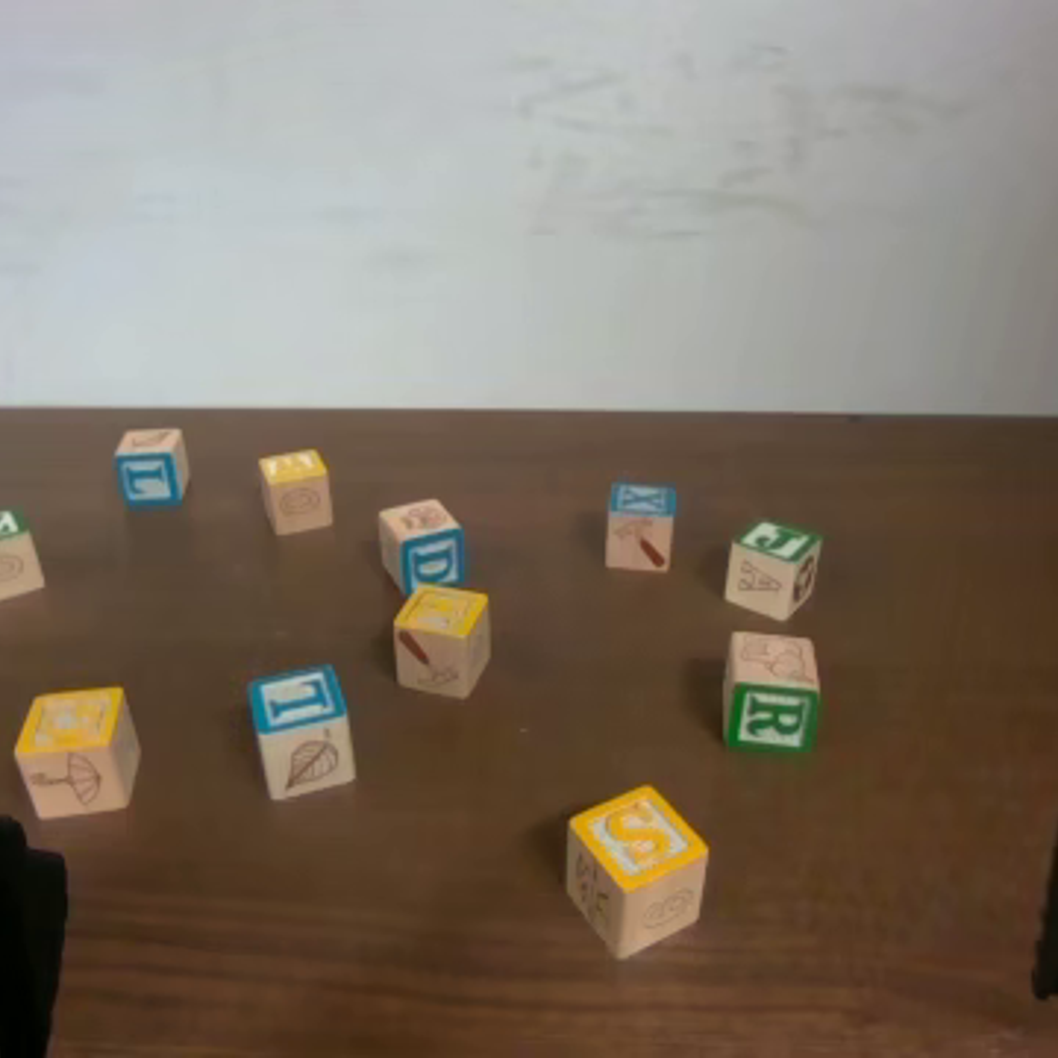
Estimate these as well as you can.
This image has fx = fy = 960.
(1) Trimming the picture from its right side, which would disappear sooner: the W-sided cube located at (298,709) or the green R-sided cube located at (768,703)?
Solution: the green R-sided cube
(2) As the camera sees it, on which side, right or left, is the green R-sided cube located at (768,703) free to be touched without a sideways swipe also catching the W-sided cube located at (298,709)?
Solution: right
